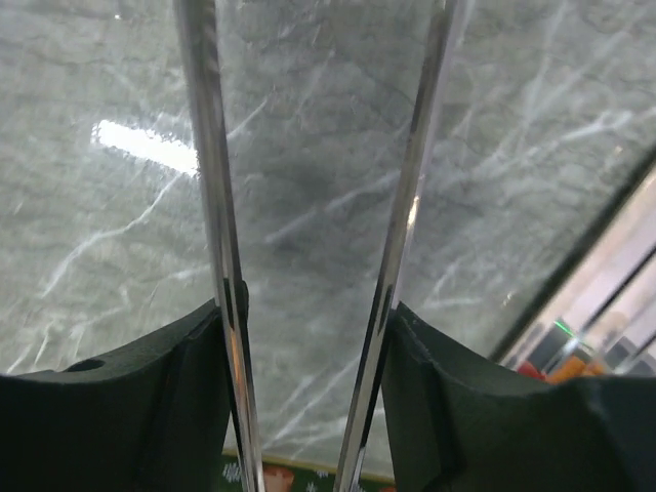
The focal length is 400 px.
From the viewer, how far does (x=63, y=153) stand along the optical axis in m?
0.15

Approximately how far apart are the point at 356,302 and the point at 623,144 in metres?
0.13

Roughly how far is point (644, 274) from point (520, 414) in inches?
8.01

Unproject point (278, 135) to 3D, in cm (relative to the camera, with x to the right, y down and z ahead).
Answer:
(-1.8, -4.2, 15.0)

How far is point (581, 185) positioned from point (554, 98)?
0.04 m

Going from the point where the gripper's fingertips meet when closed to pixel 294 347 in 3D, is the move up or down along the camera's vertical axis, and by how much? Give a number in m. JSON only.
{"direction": "down", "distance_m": 0.033}

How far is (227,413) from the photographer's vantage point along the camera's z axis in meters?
0.12

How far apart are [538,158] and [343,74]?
0.09 metres

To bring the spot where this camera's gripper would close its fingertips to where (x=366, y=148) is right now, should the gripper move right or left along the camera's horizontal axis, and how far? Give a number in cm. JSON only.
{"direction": "right", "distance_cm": 2.1}

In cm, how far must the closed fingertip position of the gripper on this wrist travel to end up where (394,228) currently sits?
4.9

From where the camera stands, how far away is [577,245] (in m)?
0.18

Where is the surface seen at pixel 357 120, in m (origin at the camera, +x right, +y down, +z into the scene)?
(0.011, -0.048, 0.149)

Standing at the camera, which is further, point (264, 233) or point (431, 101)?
point (264, 233)

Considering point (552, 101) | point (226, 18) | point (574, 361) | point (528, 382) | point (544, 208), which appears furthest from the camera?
point (574, 361)

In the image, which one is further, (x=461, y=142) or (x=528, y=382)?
(x=461, y=142)

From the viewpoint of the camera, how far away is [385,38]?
13.6cm

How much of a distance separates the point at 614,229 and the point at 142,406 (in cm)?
18.9

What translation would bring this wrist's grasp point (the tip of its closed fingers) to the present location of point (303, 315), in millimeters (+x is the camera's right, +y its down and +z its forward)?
(-5, 14, 43)

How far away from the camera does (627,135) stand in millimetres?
161

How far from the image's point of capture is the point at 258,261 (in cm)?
17.6

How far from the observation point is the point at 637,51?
0.14m

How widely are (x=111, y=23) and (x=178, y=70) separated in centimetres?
2.4

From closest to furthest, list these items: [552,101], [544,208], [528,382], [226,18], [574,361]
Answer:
[528,382] → [226,18] → [552,101] → [544,208] → [574,361]

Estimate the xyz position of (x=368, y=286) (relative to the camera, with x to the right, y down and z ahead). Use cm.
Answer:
(2.0, 1.8, 18.7)

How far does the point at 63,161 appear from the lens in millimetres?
148

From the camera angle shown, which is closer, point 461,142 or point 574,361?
point 461,142

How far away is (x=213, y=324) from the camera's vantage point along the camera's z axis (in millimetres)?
107
